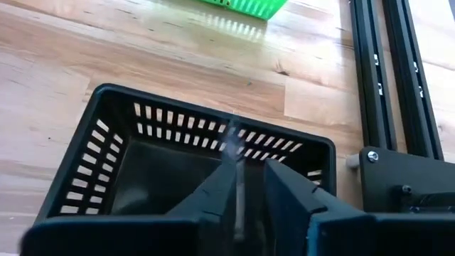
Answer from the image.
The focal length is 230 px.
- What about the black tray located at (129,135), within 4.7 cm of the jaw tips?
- no
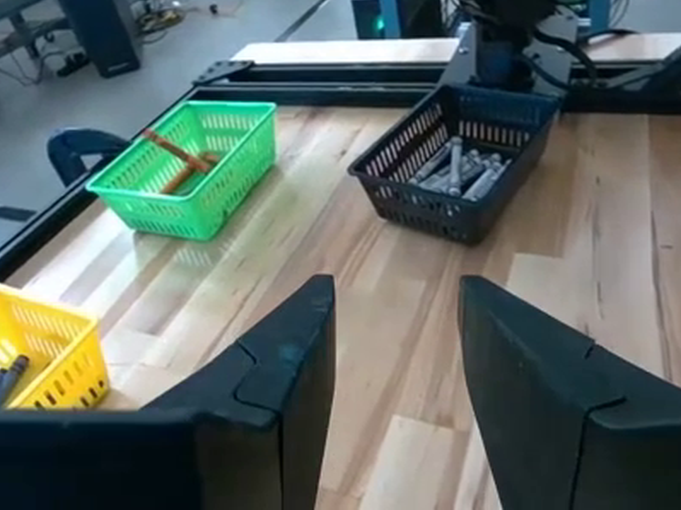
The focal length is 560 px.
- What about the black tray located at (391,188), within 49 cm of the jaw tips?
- yes
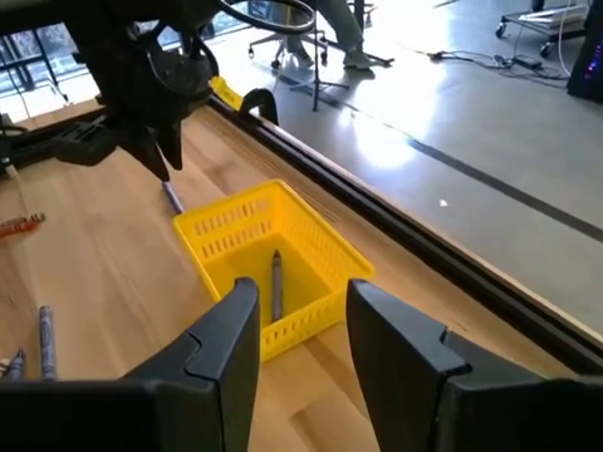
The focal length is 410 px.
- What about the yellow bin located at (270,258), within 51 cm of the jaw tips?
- yes
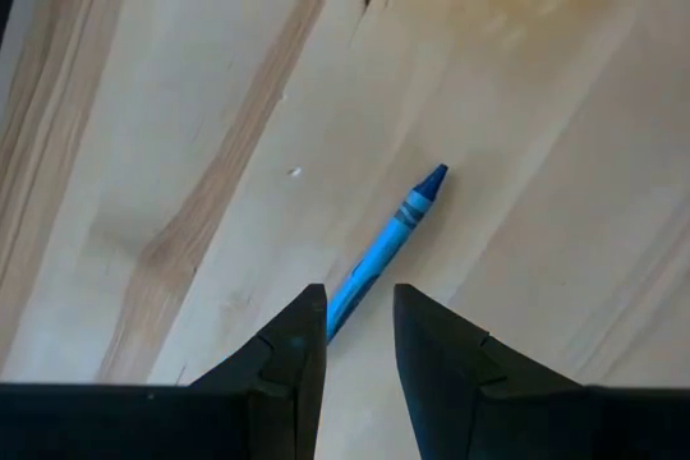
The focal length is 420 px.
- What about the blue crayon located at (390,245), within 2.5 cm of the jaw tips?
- no
